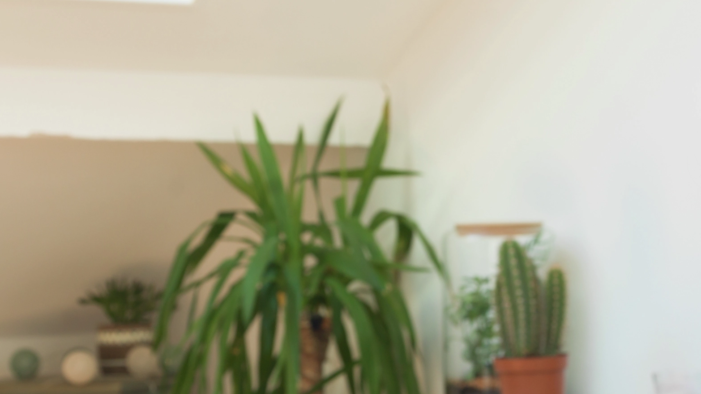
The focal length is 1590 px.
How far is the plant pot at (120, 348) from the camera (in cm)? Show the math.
Endpoints: (95, 341), (152, 341)
True span ≈ 15.3 cm
Span in the image = 152 - 95 = 57 px
Depth = focal length × true span / span in the image = 1590 × 15.3 / 57 = 426.8 cm
